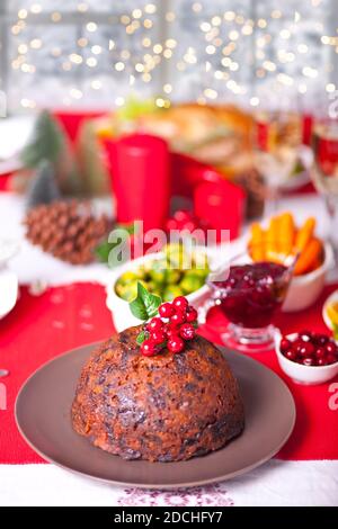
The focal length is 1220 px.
Q: From where this photo was taken, how far away is the pine cone at (67, 230)? I need it in m. Digits only.
A: 1.59
Q: The brown ceramic plate at (104, 466) further away than the red candle at (140, 179)? Reply YES or NO.
A: NO
Q: Guess how far the dark brown pudding dome is from the lens. I need it in m. Digits only.
A: 1.14
Q: Which is farther out, the point at (301, 448) or the point at (257, 328)?
A: point at (257, 328)
